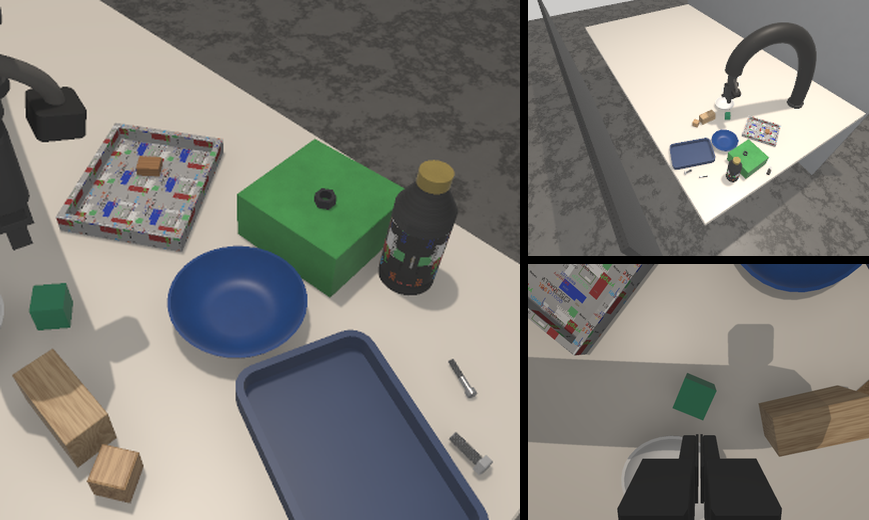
Am I right that the block at (x=815, y=420) is closer to the camera than the surface at (x=588, y=463), or not? -> Yes
Quick one: depth of the surface at (x=532, y=358), in centimeters? -> It's about 20.6 centimeters away.
Tell me: the surface at (x=847, y=483) or the cube at (x=695, y=397), which is nearer the camera? -> The cube at (x=695, y=397), it seems.
